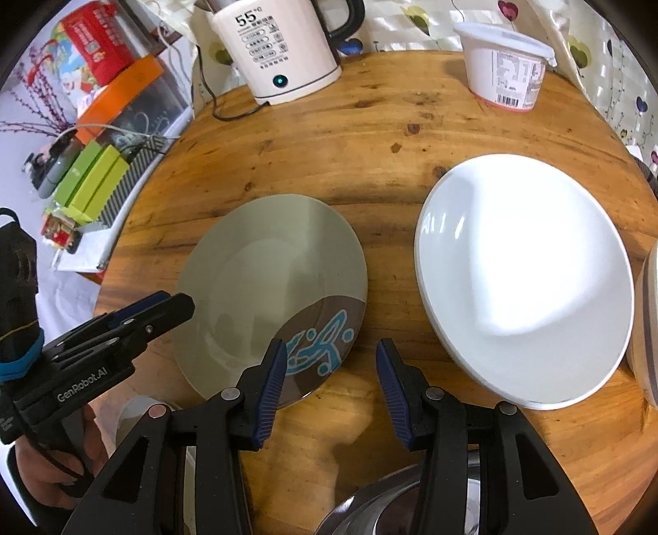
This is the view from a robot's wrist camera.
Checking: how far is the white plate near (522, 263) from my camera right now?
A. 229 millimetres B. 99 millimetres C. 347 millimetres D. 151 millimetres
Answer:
B.
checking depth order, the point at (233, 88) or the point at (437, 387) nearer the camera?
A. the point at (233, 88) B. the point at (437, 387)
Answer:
B.
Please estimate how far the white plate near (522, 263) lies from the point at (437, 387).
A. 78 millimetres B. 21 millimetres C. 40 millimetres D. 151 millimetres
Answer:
A.
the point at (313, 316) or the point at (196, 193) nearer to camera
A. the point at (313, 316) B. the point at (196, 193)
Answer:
A.
